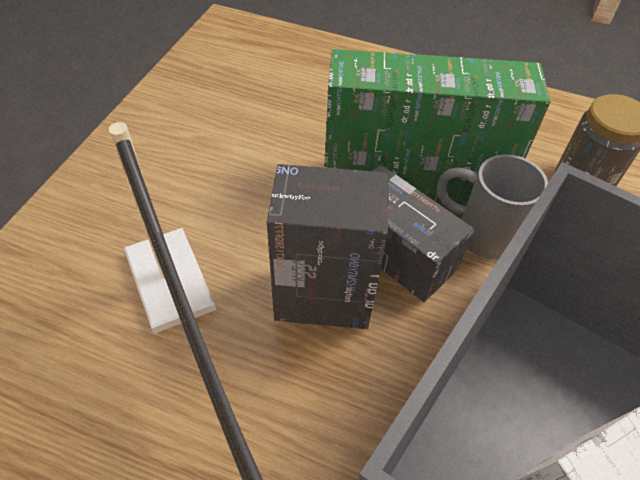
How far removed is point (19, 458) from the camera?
0.473 m

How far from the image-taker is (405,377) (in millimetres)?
526

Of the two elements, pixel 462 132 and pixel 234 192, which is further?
pixel 234 192

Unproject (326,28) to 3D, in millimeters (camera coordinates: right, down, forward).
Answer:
(23, -737, 1972)

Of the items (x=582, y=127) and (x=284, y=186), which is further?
(x=582, y=127)

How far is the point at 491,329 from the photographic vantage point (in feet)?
1.821

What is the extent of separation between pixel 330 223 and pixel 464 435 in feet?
0.737

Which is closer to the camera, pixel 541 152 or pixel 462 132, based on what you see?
pixel 462 132

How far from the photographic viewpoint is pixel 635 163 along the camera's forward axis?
704 millimetres

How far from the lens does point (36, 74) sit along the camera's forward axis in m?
1.777

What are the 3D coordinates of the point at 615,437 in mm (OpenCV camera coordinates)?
(193, 129, 370)

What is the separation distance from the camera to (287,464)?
1.561ft

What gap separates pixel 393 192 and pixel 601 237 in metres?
0.193

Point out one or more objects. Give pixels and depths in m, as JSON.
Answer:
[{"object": "box", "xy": [421, 239], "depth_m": 0.533}]

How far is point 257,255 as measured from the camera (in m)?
0.604

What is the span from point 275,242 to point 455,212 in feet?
0.833

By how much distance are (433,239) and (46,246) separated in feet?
1.328

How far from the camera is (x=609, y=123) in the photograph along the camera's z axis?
587mm
